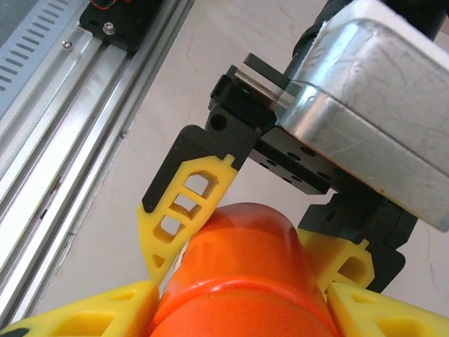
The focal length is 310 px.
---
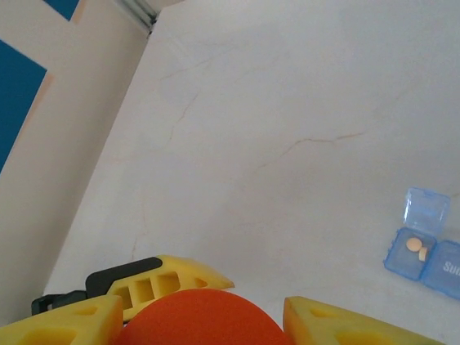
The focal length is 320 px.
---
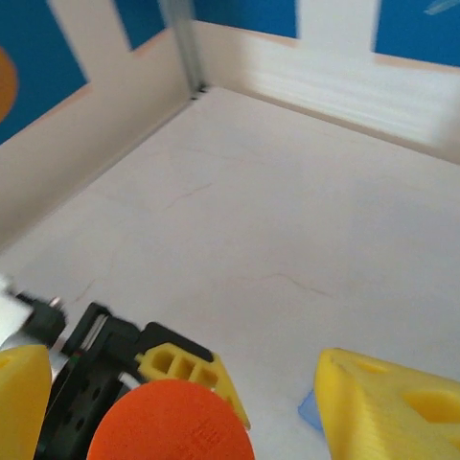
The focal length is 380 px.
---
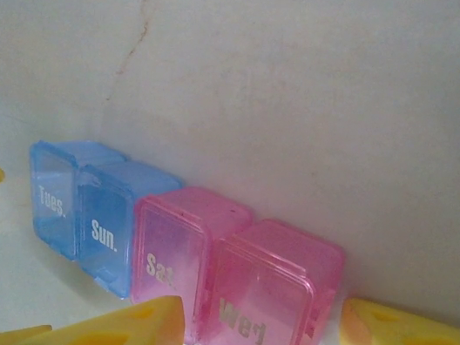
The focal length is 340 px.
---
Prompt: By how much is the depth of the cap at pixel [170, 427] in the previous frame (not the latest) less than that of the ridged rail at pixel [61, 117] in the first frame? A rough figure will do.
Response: 203mm

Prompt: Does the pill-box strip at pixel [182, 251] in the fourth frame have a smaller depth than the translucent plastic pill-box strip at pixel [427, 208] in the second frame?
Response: Yes

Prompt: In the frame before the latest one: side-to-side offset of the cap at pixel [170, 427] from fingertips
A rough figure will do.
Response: 4mm left

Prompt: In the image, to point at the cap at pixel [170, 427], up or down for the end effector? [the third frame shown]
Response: Down

